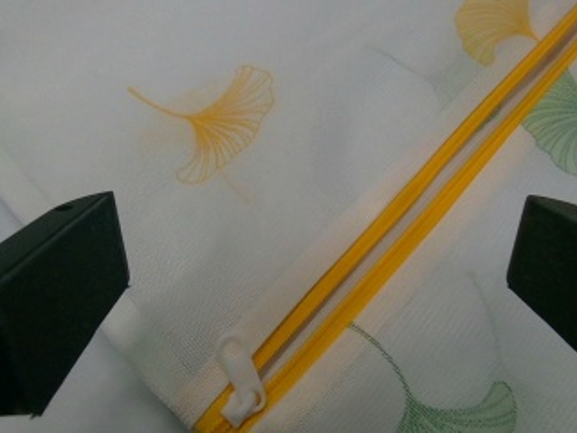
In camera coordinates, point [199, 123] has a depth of 0.154 meters.
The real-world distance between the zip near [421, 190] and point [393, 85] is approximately 0.049 meters.
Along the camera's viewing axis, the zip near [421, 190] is 0.143 meters out.
